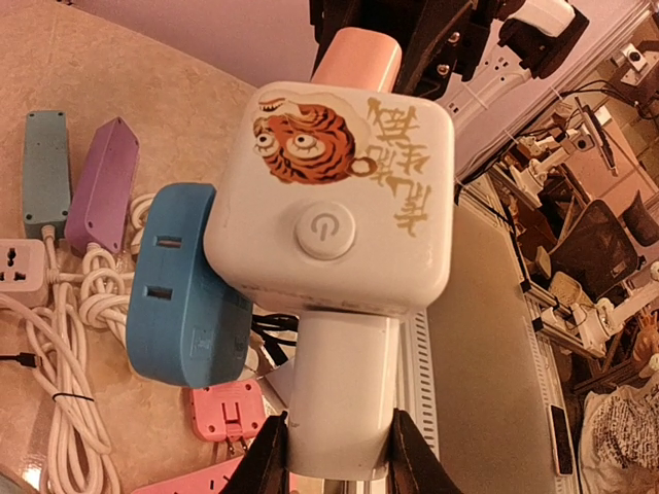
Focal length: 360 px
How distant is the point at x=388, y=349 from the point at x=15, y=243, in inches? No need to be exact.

Best guess: 12 in.

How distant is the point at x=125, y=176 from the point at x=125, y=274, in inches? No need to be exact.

Best guess: 4 in.

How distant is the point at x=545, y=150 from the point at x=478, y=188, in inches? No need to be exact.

Best guess: 19 in.

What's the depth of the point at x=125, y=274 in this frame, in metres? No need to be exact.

Looks like 0.29 m.

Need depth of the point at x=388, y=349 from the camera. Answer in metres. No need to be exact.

Maybe 0.09 m.

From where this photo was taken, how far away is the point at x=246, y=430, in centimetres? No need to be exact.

Its depth is about 28 cm.

